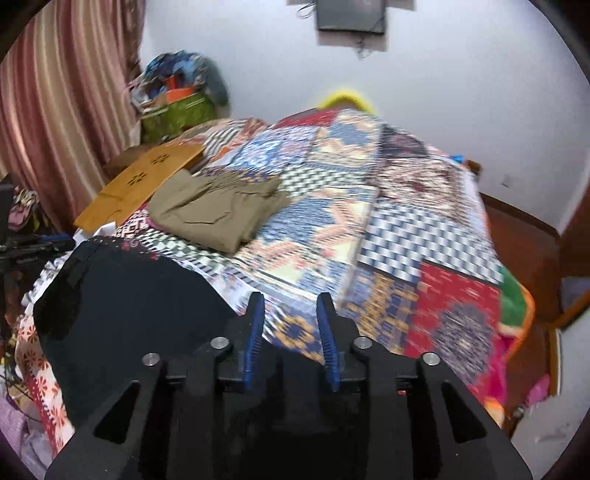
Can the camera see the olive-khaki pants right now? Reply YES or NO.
YES.
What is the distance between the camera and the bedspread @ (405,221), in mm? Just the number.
319
